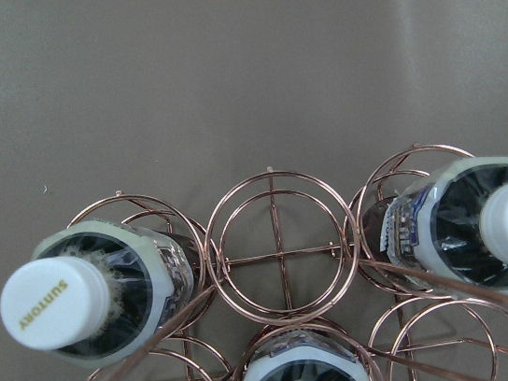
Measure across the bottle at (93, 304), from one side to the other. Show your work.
True size ~ 5.9 cm
Opposite edges: (80, 364), (113, 223)
Size in the image = sqrt((113 - 80)**2 + (364 - 223)**2) = 145 px
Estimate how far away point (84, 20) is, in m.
0.382
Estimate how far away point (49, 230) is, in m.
0.361
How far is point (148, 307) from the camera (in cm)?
17.8
